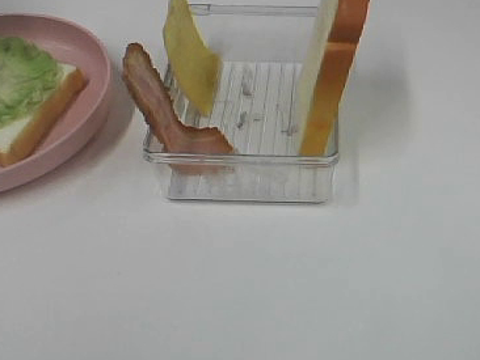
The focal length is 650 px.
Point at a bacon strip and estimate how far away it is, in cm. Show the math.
Pixel: (147, 88)
Edge pixels: (123, 66), (206, 154)
Span in pixels = √((206 − 123)² + (154 − 66)²) = 121 px
True span ≈ 7.9 cm
Depth = focal length × true span / span in pixels = 650 × 7.9 / 121 = 42.4 cm
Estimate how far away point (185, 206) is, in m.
0.473
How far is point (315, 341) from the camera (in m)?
0.400
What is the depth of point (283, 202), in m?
0.474
